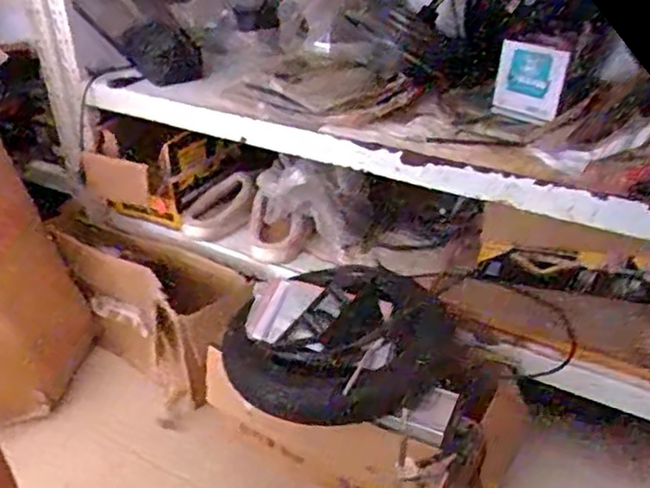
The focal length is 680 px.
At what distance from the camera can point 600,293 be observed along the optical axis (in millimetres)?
1083

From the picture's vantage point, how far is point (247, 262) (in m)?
1.33

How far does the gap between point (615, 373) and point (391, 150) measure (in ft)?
1.54

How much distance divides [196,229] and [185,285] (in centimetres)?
17.6

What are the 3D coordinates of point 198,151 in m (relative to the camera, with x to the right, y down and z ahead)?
(-0.248, -0.182, 1.332)

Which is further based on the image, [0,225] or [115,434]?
[0,225]

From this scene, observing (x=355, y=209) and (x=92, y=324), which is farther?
(x=92, y=324)

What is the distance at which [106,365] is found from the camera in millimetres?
1364

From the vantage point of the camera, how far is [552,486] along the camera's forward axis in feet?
3.18

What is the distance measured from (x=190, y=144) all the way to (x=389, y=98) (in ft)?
1.41

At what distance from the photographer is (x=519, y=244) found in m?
1.09

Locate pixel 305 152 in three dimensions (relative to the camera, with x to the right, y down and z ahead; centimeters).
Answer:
(-3.4, -15.9, 117.6)

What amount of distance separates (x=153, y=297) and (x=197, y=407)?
8.62 inches

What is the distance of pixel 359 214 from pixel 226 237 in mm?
297

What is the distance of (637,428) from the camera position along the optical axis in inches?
37.91

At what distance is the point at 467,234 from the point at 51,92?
0.96 metres

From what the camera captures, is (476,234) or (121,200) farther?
(121,200)

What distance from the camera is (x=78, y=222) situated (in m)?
1.45

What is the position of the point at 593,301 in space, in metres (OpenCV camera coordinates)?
(0.424, 0.090, 1.069)

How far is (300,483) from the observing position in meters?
1.09

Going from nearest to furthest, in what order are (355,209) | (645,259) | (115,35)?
(645,259) → (355,209) → (115,35)

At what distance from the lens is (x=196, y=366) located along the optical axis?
1211 mm

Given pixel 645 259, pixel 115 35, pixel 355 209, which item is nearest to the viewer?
pixel 645 259
